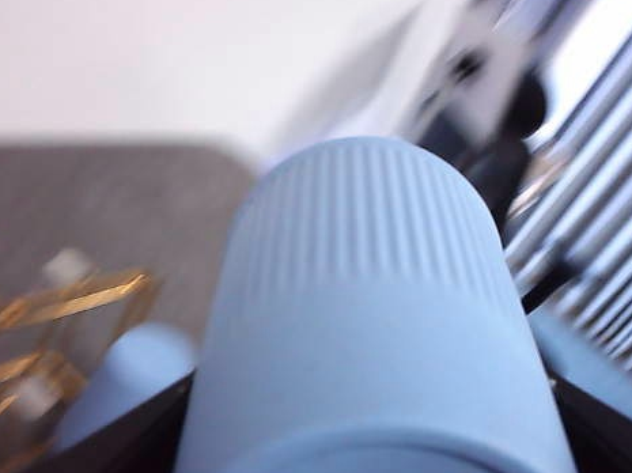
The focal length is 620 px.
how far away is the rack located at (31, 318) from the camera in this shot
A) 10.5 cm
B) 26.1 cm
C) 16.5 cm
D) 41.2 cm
D
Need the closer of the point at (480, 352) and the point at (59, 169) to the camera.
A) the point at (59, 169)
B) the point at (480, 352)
B
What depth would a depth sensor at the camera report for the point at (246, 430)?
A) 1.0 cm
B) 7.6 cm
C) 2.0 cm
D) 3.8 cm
B
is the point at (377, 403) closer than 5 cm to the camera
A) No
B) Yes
A
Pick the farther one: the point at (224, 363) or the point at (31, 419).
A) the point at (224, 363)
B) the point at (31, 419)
B
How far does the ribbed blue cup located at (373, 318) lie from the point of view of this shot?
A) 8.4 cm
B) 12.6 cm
A
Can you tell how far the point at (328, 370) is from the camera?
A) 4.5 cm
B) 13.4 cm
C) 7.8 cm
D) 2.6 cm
C
